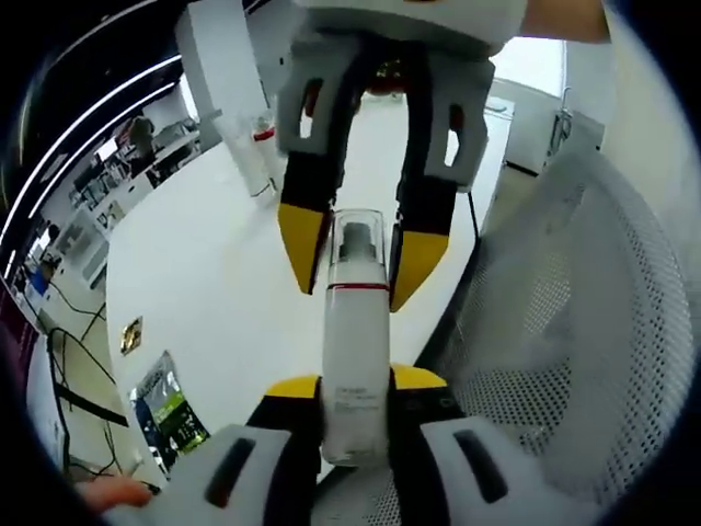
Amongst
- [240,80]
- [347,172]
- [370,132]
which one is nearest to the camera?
[347,172]

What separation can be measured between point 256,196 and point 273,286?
0.188 metres

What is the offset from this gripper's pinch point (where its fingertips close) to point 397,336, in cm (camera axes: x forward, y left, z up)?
(8.8, -4.3, -2.0)

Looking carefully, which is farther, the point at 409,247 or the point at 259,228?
the point at 259,228

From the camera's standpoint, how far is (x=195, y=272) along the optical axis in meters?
0.308

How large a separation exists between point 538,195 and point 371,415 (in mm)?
254

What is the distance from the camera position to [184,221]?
0.425m

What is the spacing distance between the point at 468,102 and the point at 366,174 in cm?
36.6

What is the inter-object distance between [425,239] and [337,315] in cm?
4.8

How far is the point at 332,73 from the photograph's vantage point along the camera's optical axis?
0.069 meters

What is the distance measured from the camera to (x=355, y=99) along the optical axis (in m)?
0.077

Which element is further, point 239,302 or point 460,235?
point 460,235

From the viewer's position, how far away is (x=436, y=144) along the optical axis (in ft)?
0.253

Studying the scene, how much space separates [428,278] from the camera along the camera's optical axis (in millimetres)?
252

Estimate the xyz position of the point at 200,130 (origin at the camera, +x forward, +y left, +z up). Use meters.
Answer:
(1.605, 1.495, 1.289)

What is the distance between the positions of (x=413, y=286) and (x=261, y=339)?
0.190 m

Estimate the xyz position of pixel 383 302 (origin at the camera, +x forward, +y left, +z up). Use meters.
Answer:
(0.097, -0.012, -0.017)

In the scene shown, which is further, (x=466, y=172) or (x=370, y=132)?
(x=370, y=132)

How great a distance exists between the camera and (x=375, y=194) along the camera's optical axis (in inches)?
14.58

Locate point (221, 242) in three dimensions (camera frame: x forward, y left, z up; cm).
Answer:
(34.4, 22.4, 3.5)

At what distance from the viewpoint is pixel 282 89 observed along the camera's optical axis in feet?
0.243

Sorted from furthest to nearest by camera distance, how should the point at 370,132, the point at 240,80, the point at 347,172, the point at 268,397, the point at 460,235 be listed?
the point at 240,80
the point at 370,132
the point at 347,172
the point at 460,235
the point at 268,397

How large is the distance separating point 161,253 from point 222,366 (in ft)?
1.097

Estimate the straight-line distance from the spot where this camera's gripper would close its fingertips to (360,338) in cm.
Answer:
4.1

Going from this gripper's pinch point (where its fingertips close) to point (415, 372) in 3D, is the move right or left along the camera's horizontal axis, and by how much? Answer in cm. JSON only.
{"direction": "right", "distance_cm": 2.9}

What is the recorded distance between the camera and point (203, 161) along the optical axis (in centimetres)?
73.8

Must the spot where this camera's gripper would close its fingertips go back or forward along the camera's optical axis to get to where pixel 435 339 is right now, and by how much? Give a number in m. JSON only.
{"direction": "forward", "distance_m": 0.084}
